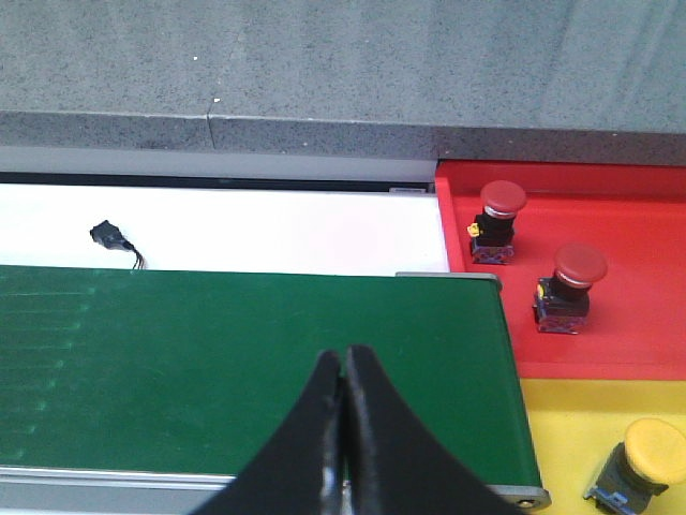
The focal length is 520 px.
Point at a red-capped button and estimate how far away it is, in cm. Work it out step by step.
Location: (580, 263)
Endpoints: (558, 275), (599, 252)
Apparent size = √((599 - 558)² + (275 - 252)²) = 47 px
True size ≈ 3.7 cm
Distance from the camera = focal length · true size / apparent size = 520 · 3.7 / 47 = 40.9 cm
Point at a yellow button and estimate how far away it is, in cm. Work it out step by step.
Location: (654, 444)
Endpoints: (655, 418), (655, 482)
Apparent size = 482 - 418 = 64 px
True size ≈ 3.6 cm
Distance from the camera = focal length · true size / apparent size = 520 · 3.6 / 64 = 29.2 cm
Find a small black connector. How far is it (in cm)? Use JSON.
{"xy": [105, 235], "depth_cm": 50.3}
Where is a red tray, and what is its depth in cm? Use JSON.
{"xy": [623, 209], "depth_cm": 54.3}
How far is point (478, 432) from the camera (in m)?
0.31
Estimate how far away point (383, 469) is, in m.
0.07
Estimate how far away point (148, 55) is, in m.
0.57
